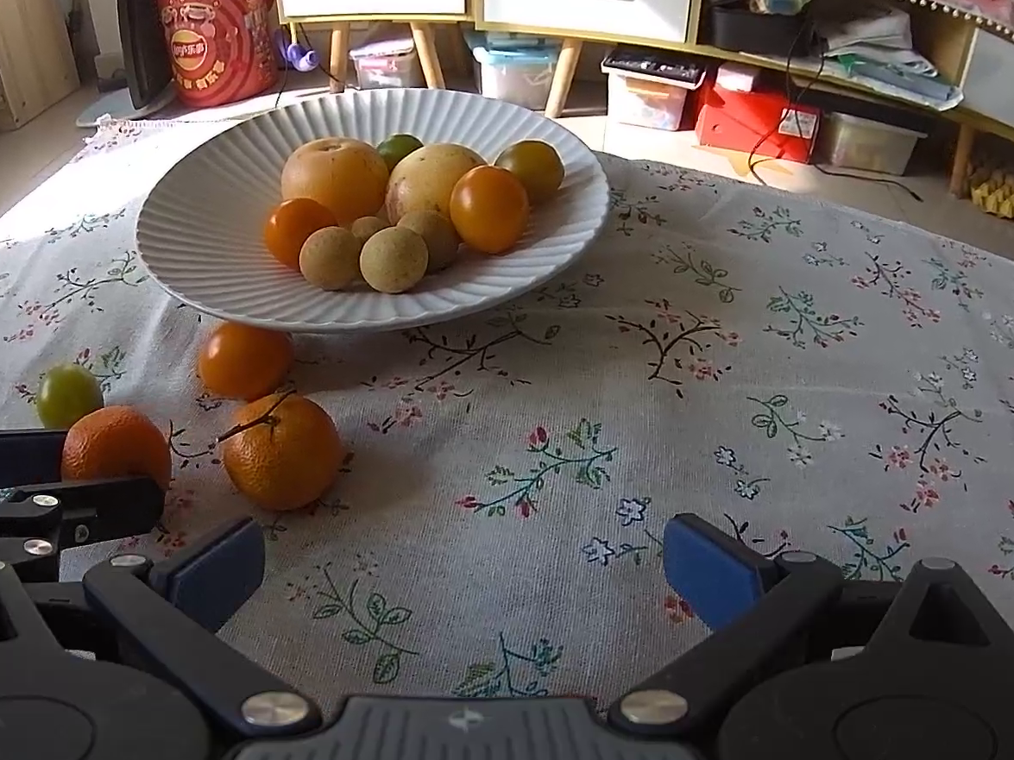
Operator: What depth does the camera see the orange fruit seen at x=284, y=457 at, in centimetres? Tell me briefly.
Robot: It's about 18.4 cm away.
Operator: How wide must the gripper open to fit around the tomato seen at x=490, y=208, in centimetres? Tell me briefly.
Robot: Maybe 3.1 cm.
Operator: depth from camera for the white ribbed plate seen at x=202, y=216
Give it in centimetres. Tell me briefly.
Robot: Its depth is about 27.5 cm.
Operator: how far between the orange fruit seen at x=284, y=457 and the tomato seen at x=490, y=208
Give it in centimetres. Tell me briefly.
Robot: approx 12.5 cm
